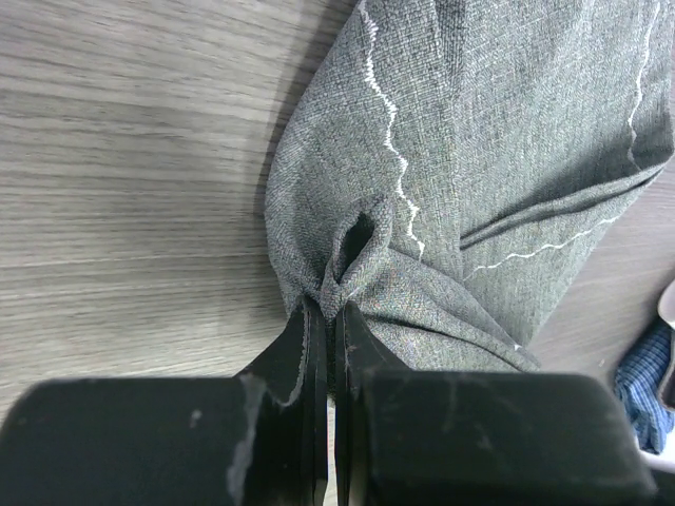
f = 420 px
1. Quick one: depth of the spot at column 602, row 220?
That's 0.253 m.
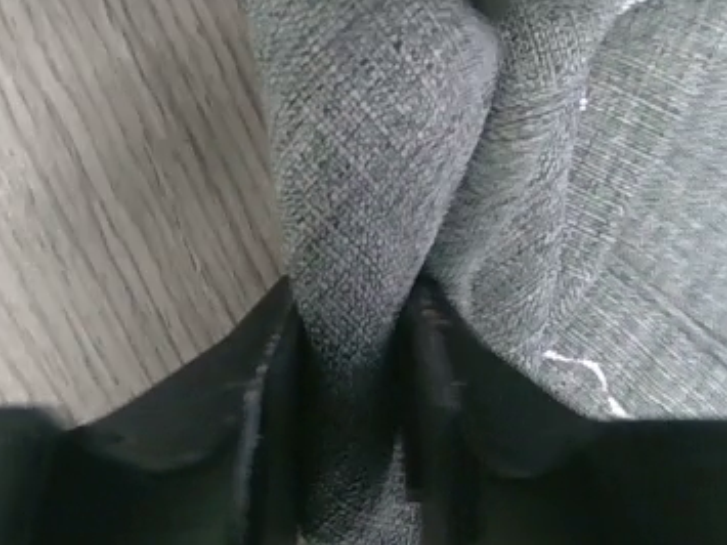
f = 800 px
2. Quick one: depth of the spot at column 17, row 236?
That's 0.138 m.
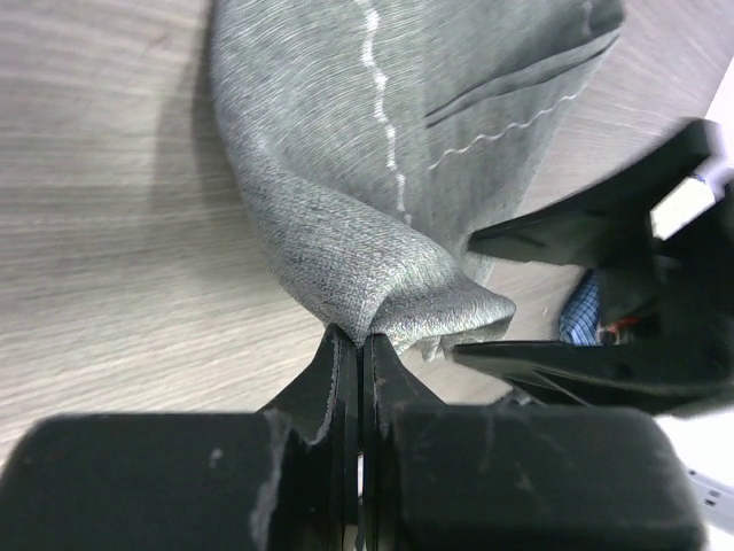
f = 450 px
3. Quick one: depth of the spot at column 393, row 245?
That's 0.147 m.
